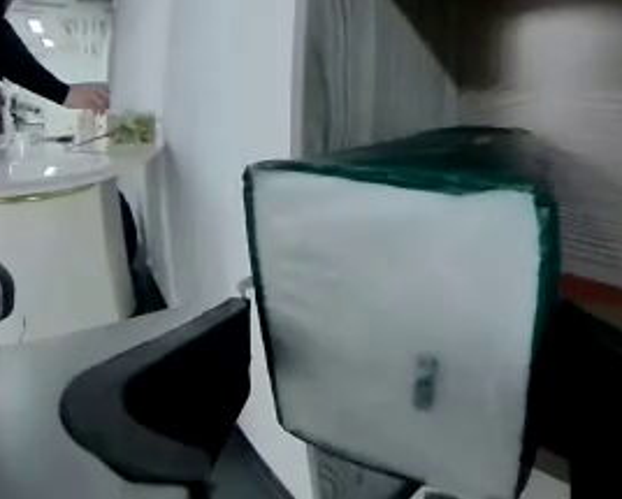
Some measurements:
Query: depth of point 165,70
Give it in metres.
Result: 0.964 m
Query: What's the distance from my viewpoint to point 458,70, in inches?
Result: 8.1 in
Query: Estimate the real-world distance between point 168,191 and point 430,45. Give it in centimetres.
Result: 102.7 cm
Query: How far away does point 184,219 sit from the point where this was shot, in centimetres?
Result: 95.5 cm
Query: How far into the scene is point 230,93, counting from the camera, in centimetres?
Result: 56.8 cm
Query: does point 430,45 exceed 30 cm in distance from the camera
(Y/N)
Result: N
